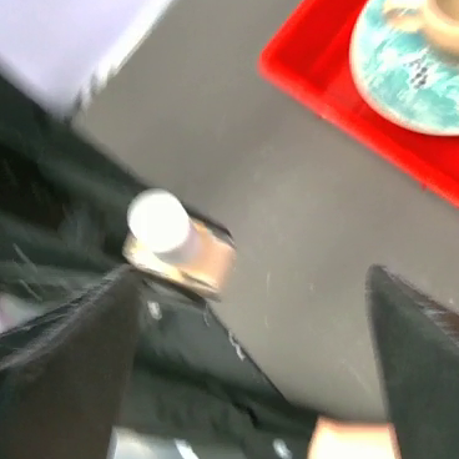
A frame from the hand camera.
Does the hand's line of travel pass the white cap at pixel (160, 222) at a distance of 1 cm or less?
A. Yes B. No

B

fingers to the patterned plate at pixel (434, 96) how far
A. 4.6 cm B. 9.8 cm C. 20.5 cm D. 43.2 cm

D

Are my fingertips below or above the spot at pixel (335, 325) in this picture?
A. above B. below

A

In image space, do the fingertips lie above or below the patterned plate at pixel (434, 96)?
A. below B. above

A

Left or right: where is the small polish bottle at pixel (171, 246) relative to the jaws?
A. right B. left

B

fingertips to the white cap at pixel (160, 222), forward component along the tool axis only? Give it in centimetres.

1.2 cm

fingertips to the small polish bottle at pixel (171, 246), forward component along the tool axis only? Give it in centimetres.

0.8 cm

